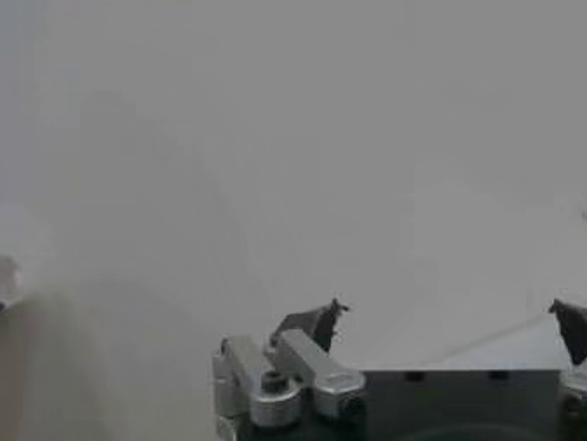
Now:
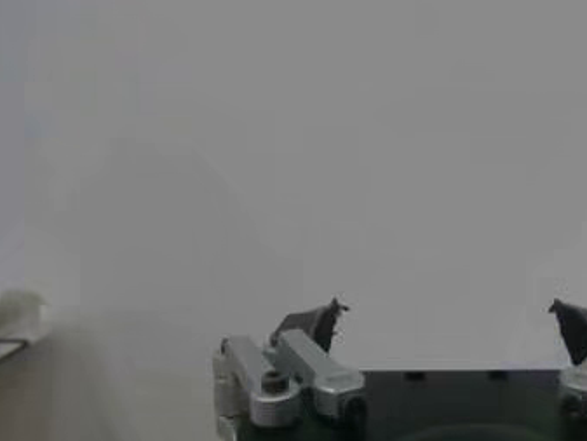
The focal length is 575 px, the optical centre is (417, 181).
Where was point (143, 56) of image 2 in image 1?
[118, 22]
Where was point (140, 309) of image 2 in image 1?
[115, 274]
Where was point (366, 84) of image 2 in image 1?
[342, 55]
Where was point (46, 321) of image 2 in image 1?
[21, 285]
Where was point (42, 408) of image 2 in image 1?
[18, 371]
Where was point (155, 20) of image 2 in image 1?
out of view
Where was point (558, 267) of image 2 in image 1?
[526, 238]
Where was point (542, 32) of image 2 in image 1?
[516, 8]
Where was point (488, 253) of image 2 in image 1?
[459, 223]
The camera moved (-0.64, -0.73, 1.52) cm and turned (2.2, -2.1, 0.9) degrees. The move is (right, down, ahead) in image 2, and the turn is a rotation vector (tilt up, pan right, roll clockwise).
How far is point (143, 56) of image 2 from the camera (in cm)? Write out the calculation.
Same point in image 1: (118, 22)
Lens distortion: small
Without the rotation = (118, 22) rotated by (-2.2, 2.1, -0.9) degrees = (145, 53)
Disparity in y = 53 - 56 = -3 px, too small to triangulate
Estimated depth ≈ 59.8 cm
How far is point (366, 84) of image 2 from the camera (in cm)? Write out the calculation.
Same point in image 1: (342, 55)
Lens distortion: small
Without the rotation = (342, 55) rotated by (-2.2, 2.1, -0.9) degrees = (362, 79)
Disparity in y = 79 - 84 = -5 px, too small to triangulate
Estimated depth ≈ 61.9 cm
